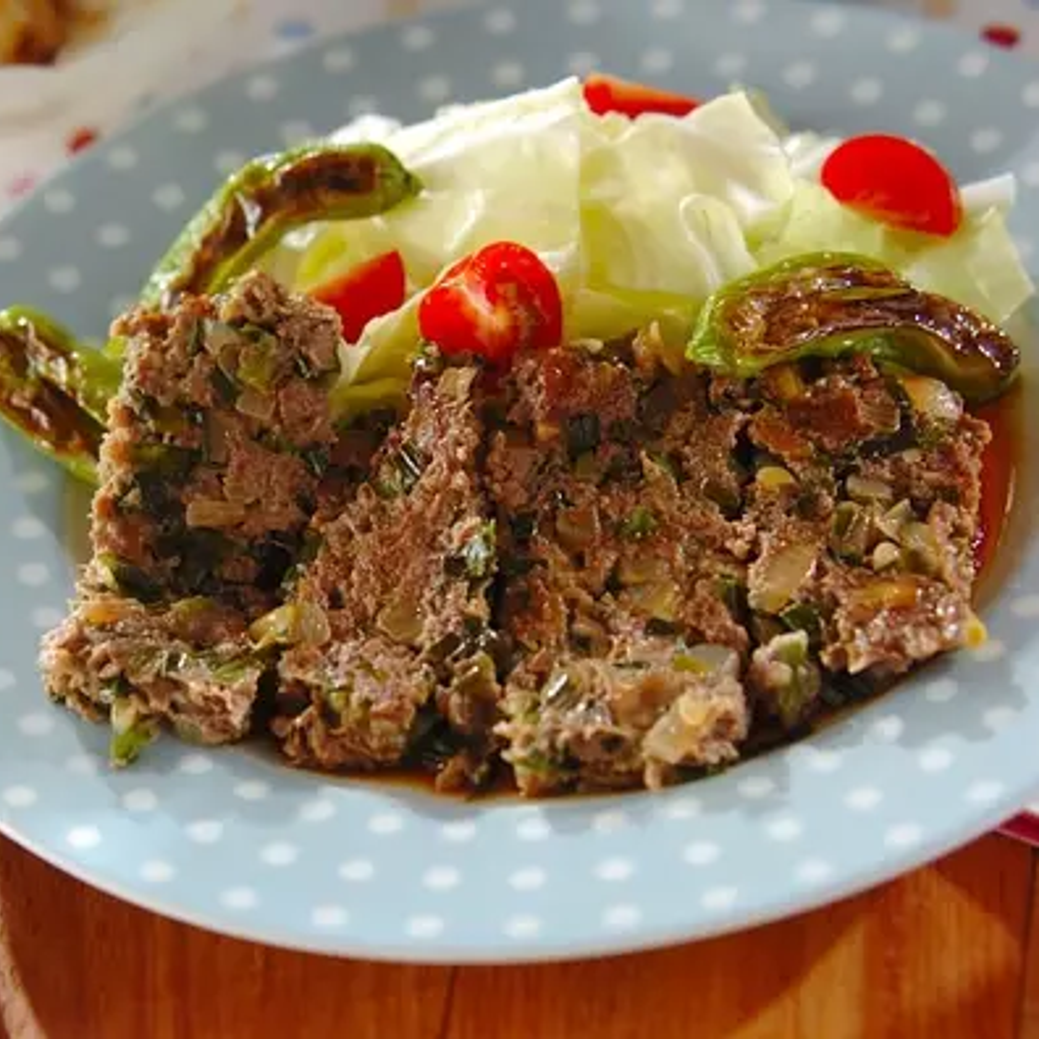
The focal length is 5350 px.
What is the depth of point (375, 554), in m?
0.844
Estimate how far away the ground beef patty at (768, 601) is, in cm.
85.0
